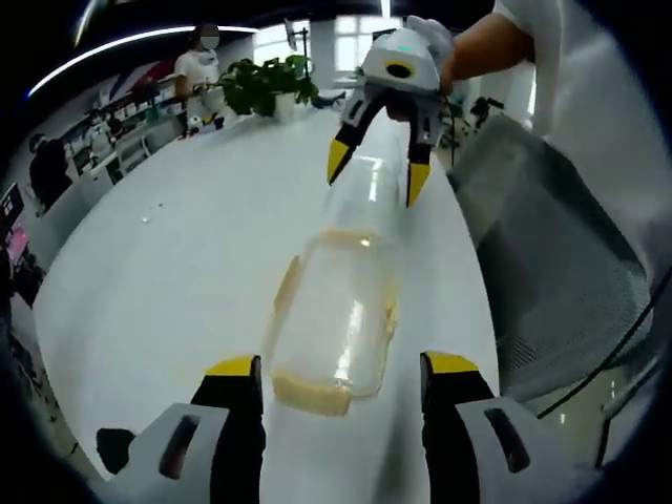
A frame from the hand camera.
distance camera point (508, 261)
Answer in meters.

0.239 meters

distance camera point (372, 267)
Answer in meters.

0.253 meters

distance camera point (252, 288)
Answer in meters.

0.232 meters

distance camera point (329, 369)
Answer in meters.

0.176 meters

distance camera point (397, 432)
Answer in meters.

0.134 meters

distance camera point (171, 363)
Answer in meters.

0.162 meters

